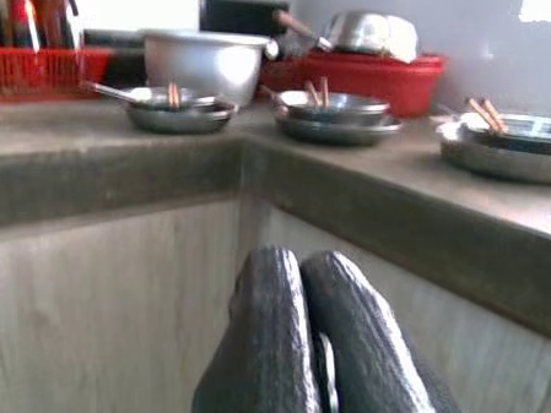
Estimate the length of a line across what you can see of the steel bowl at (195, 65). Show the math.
True size ≈ 19.7 cm
Edge pixels: (145, 61), (258, 71)
Size in pixels = √((258 - 145)² + (71 - 61)²) = 113 px
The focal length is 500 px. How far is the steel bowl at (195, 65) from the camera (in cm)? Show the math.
Distance = focal length · true size / size in pixels = 500 · 19.7 / 113 = 87.2 cm
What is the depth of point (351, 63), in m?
0.86
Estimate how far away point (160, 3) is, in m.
1.12
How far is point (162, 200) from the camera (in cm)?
62.2
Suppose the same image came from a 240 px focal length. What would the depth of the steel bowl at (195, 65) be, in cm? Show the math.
Distance = focal length · true size / size in pixels = 240 · 19.7 / 113 = 41.8 cm
